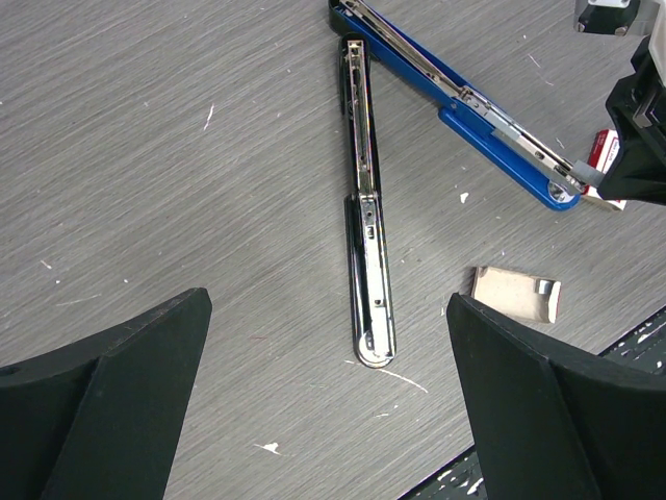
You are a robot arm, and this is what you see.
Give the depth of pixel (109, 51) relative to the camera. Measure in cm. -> About 35.7 centimetres.
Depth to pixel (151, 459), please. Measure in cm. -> Somewhere near 10.3 centimetres.
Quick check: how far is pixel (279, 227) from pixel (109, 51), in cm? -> approx 21.7 centimetres
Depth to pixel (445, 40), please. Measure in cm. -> Maybe 38.4 centimetres.
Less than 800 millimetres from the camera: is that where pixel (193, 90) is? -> yes
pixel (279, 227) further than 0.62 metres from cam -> no
